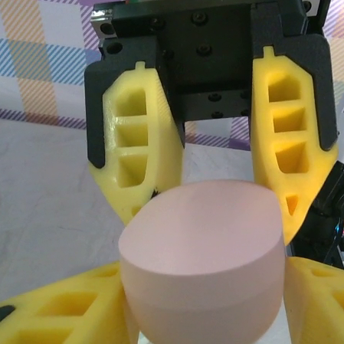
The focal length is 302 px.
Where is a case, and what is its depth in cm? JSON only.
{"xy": [205, 259], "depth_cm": 6.3}
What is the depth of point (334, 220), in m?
0.428
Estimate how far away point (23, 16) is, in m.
0.641
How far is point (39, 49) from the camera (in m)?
0.676
